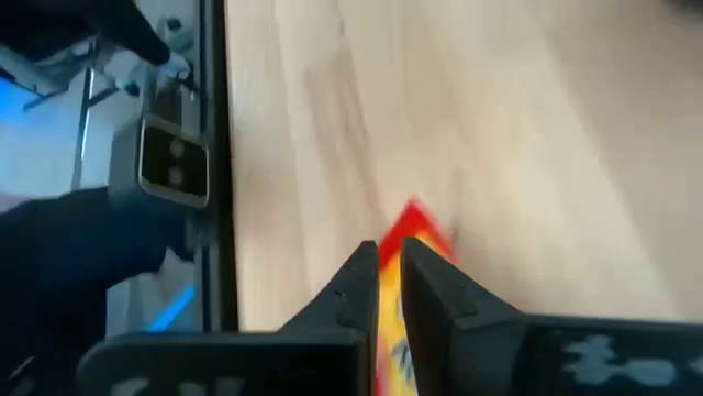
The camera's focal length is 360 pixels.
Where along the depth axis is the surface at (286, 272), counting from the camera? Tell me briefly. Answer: The surface at (286, 272) sits 182 mm from the camera.
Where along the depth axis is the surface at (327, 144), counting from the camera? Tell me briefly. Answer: The surface at (327, 144) sits 193 mm from the camera.
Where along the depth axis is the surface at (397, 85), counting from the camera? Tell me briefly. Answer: The surface at (397, 85) sits 184 mm from the camera.
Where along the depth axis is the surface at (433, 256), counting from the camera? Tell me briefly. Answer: The surface at (433, 256) sits 92 mm from the camera.
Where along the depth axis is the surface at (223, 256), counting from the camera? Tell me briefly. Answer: The surface at (223, 256) sits 201 mm from the camera.
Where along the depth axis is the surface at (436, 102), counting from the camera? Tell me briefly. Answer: The surface at (436, 102) sits 172 mm from the camera.
